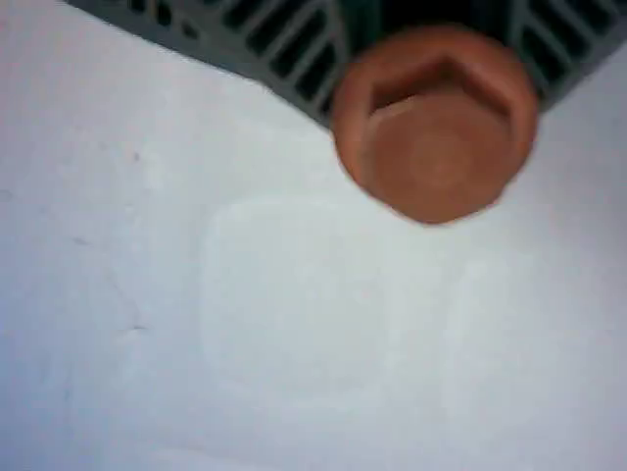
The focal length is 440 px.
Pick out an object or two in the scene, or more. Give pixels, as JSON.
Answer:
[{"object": "bolt", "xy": [433, 122]}]

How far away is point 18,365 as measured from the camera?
191 mm

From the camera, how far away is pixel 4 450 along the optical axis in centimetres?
18.5
